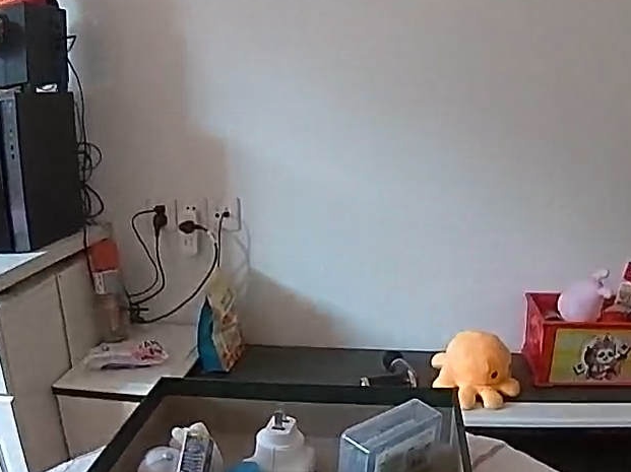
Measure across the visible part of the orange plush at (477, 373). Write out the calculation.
True size ~ 17.2 cm
Endpoints: (448, 343), (503, 400)
Apparent size = sqrt((503 - 448)**2 + (400 - 343)**2) = 79 px
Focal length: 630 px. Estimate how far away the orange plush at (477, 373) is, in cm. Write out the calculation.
Depth = focal length * true size / apparent size = 630 * 17.2 / 79 = 137.2 cm
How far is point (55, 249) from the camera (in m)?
1.39
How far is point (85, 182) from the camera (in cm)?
160.0
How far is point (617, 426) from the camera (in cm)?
116.4
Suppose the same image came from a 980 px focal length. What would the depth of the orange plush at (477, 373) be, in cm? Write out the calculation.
Depth = focal length * true size / apparent size = 980 * 17.2 / 79 = 213.4 cm
